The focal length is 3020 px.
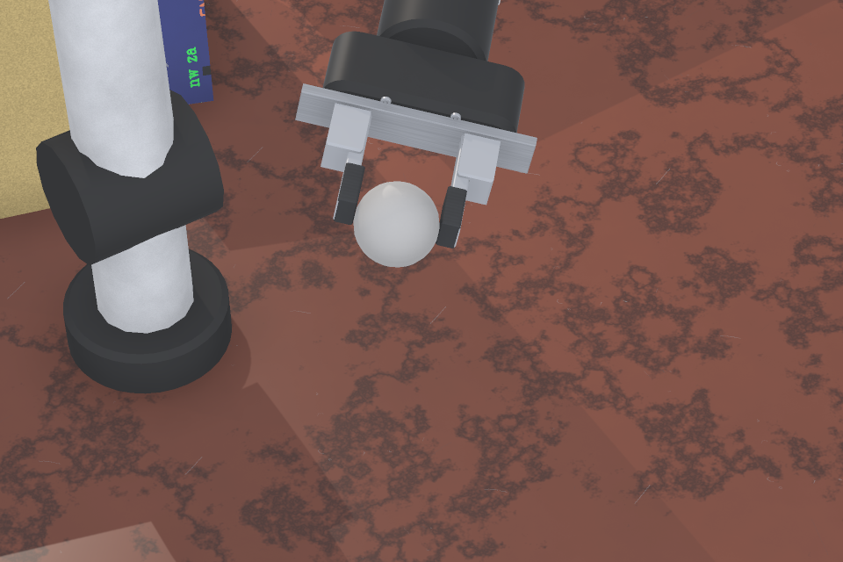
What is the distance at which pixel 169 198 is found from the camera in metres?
1.739

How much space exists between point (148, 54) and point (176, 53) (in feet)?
0.975

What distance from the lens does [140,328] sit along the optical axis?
71.53 inches

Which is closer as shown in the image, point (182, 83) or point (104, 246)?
point (104, 246)

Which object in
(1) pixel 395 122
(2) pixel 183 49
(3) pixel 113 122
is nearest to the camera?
(1) pixel 395 122

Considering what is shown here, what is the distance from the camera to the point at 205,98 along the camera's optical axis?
2006 millimetres

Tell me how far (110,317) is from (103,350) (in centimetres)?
2.2

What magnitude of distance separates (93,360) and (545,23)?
16.92 inches

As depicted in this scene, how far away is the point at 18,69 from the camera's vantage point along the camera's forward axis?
6.084 feet

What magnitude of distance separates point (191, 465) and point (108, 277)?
122 millimetres

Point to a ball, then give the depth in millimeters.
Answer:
(396, 224), 1378 millimeters

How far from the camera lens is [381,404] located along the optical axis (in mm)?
1822

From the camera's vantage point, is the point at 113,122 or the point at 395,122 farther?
the point at 113,122

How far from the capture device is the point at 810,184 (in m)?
1.943

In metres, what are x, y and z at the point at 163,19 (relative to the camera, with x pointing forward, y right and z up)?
(1.950, -0.166, 0.169)

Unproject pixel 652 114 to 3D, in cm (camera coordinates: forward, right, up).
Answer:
(199.1, 15.2, 11.0)

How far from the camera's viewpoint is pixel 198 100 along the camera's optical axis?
2.006m

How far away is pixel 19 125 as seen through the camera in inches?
74.27
